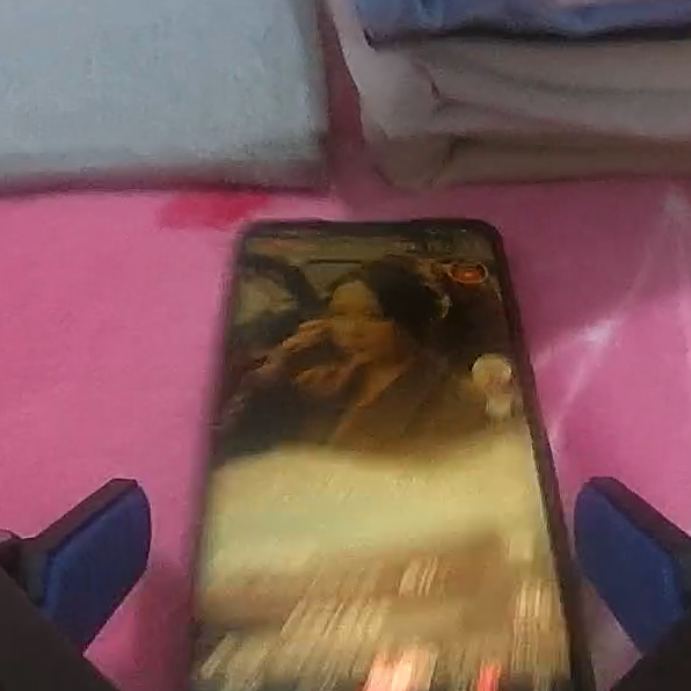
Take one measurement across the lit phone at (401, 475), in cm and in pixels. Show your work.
Actual size ≈ 7.0 cm
Opposite edges: (205, 478), (552, 473)
Apparent size = √((552 − 205)² + (478 − 473)²) = 347 px
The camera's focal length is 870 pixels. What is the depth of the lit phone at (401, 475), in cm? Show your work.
Distance = focal length × actual size / apparent size = 870 × 7.0 / 347 = 17.6 cm
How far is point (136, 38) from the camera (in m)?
0.35
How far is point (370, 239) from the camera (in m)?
0.23
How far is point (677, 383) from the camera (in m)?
0.20
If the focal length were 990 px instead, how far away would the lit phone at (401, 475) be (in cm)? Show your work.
Distance = focal length × actual size / apparent size = 990 × 7.0 / 347 = 20.0 cm
